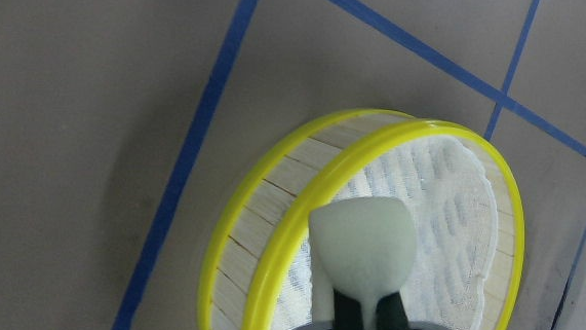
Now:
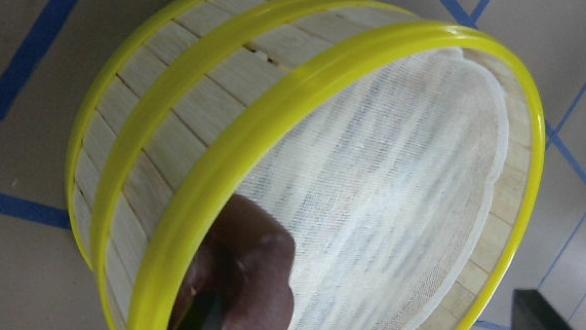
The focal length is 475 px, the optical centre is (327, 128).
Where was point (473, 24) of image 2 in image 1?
[504, 95]
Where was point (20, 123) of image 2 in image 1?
[153, 301]
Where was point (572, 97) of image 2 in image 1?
out of view
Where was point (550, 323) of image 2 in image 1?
on the gripper
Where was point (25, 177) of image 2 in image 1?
out of view
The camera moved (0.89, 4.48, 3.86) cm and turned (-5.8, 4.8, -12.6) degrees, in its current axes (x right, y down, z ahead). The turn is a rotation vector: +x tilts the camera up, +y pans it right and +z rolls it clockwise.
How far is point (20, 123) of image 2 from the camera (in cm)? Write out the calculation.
Match in image 1: (153, 301)
Lens distortion: small
With the camera's turn undone = (153, 301) rotated by (5.8, -4.8, 12.6) degrees = (83, 208)
Parallax in y = 208 - 123 = 85 px
Pixels from centre = 208 - 128 = 80 px
Depth = (focal length × move down - pixels from centre × move ahead) / parallax = (475 × 4.48 - 80 × 3.86) / 85 = (2128 - 308.8) / 85 = 1819.2 / 85 = 21.4 cm
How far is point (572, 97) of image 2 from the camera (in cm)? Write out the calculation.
Match in image 1: out of view, so can't triangulate
Depth ≈ 52.5 cm
